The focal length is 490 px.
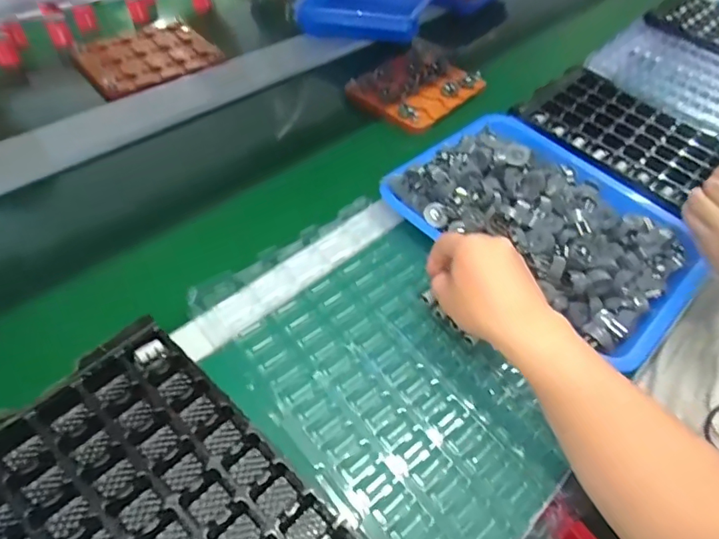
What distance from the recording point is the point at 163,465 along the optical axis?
0.377 metres

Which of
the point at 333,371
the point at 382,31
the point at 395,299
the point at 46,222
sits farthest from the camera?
the point at 46,222

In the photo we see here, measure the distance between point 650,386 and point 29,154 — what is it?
3.895ft

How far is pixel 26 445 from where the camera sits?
400 mm

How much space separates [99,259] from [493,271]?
1293 millimetres

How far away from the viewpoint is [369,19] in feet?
2.844

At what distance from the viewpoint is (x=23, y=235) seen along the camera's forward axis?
50.14 inches

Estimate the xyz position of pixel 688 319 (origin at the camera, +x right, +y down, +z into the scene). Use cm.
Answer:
(46.8, 7.1, 70.0)

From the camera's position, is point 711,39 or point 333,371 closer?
point 333,371

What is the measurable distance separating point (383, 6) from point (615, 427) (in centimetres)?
80.1

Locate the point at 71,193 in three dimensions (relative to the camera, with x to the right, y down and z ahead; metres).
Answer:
(-0.751, -0.198, 1.286)

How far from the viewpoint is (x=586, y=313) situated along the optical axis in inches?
20.00

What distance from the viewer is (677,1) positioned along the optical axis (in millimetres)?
1016

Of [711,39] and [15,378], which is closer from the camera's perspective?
[711,39]

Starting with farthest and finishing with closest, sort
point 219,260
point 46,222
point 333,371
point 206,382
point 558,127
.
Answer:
1. point 219,260
2. point 46,222
3. point 558,127
4. point 333,371
5. point 206,382

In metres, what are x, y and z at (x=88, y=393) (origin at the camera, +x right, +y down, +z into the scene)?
(-0.223, 0.102, 0.405)

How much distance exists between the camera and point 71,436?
380 mm

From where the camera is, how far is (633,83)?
0.838 meters

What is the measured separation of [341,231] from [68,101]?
82.1 centimetres

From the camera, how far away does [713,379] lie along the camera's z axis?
2.104 feet

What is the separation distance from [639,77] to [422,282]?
0.626 meters

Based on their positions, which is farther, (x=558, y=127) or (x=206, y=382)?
(x=558, y=127)

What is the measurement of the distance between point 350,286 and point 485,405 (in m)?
0.177
